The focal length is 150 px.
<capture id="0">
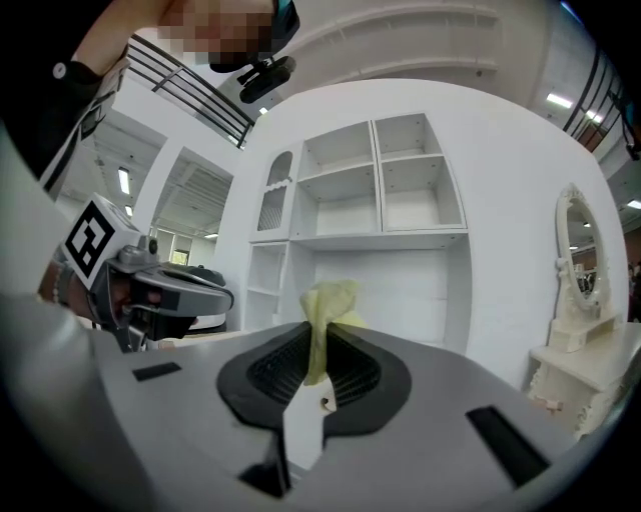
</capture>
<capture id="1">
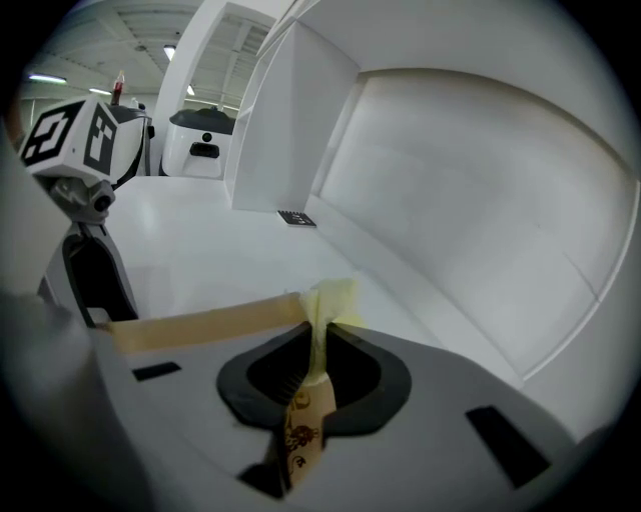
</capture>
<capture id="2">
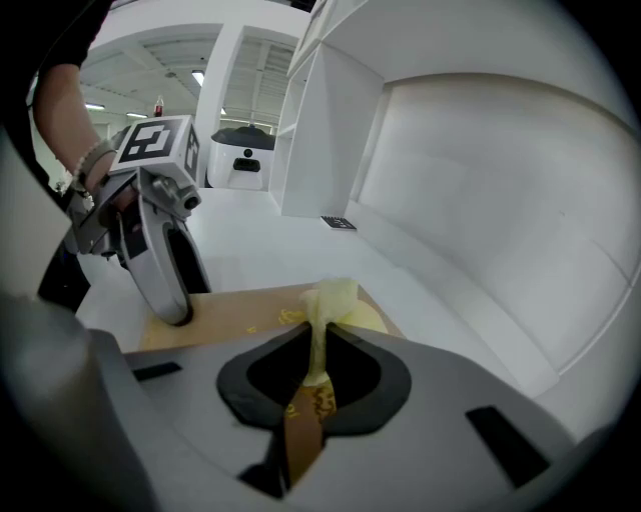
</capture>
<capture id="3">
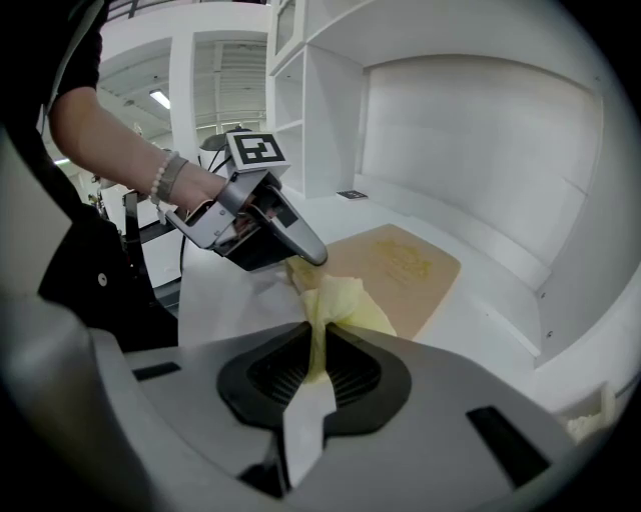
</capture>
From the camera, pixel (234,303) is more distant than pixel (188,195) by 4.0 centimetres.
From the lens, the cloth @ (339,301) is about 10.6 centimetres away.
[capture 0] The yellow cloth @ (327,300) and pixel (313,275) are 78.8 centimetres apart.
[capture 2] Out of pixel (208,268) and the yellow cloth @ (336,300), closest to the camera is the yellow cloth @ (336,300).
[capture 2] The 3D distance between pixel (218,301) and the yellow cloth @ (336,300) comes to 10.3 centimetres.
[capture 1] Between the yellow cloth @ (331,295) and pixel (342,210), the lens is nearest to the yellow cloth @ (331,295).
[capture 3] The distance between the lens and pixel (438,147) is 30.8 centimetres.
